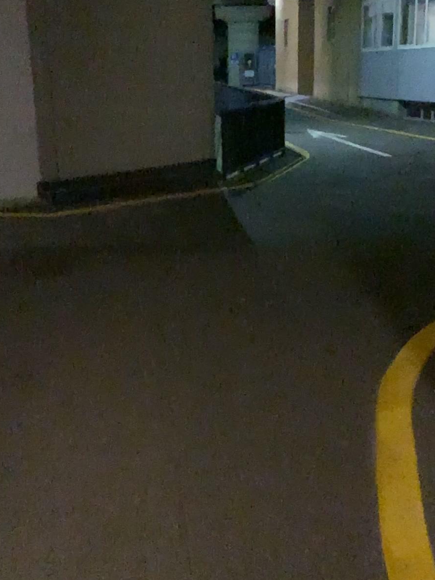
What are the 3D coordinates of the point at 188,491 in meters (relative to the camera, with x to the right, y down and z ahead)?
(-0.10, 0.72, 2.84)

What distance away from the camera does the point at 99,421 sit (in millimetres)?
3384

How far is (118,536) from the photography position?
2.58m

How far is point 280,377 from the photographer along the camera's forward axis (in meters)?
3.82

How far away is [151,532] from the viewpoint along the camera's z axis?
260 cm

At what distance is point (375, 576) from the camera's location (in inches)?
92.2

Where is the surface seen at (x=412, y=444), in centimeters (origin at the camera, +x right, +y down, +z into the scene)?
(78, 61, 311)

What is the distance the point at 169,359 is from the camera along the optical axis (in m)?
4.08

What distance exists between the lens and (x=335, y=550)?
2472 mm

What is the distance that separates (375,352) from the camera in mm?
4106

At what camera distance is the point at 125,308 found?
491 cm

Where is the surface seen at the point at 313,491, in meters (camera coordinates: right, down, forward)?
(0.34, 0.72, 2.81)
